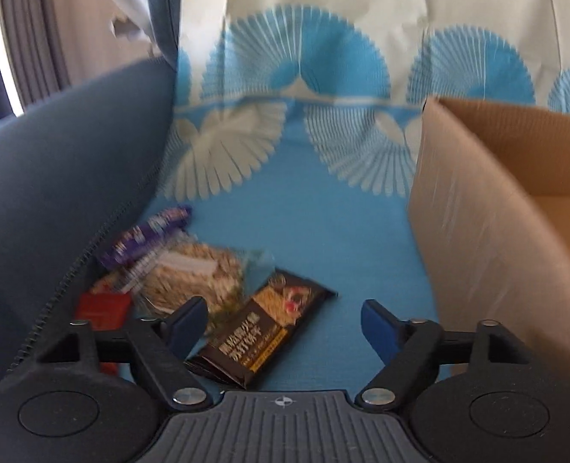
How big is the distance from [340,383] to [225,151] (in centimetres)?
29.4

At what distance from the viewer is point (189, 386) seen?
0.061 m

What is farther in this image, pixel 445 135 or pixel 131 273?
pixel 131 273

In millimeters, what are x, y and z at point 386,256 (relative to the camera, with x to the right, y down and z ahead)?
(91, 23, 280)

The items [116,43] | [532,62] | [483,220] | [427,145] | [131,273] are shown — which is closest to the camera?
[483,220]

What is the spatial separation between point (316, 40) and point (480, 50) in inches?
10.58

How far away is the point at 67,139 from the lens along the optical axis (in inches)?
9.59

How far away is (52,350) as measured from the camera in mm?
64

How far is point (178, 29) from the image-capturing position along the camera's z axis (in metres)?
0.452

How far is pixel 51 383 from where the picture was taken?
5.1cm

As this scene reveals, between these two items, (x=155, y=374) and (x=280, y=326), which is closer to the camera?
(x=155, y=374)

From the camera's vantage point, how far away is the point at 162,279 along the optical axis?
0.784 ft

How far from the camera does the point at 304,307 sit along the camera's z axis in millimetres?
223

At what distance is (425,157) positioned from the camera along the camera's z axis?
253 millimetres

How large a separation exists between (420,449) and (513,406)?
23 millimetres

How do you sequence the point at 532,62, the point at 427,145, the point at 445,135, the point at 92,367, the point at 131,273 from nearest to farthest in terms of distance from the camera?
the point at 92,367, the point at 445,135, the point at 427,145, the point at 131,273, the point at 532,62

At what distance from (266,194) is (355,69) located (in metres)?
0.228

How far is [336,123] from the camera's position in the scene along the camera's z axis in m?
0.417

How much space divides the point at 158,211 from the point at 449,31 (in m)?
0.493

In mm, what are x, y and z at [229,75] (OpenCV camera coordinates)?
(-74, -210, 391)

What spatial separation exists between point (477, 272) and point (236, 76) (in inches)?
14.53

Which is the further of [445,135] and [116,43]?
[116,43]

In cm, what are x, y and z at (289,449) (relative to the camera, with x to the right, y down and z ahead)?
(0.1, 3.6, 4.4)
